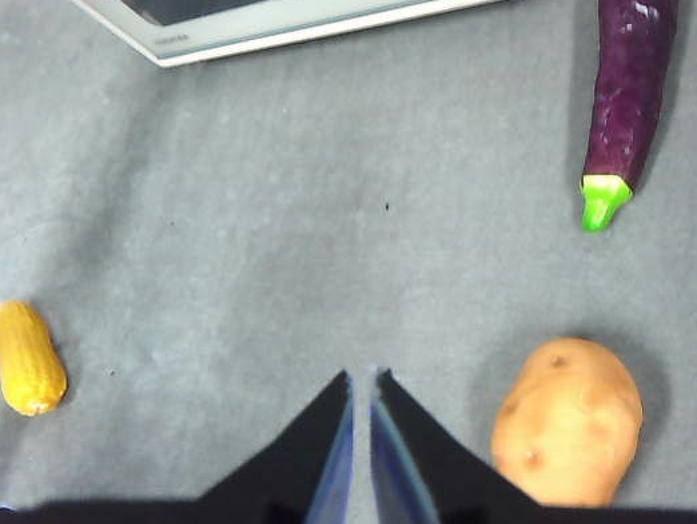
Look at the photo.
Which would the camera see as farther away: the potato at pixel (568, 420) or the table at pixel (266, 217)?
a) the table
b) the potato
a)
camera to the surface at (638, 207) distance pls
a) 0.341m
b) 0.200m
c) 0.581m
a)
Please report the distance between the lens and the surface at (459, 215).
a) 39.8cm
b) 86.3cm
a)
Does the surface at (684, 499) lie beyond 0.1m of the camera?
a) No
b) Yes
b)
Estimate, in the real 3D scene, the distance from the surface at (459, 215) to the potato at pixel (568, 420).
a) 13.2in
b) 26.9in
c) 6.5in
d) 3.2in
c)
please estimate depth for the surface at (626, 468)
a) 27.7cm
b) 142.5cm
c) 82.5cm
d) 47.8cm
a)
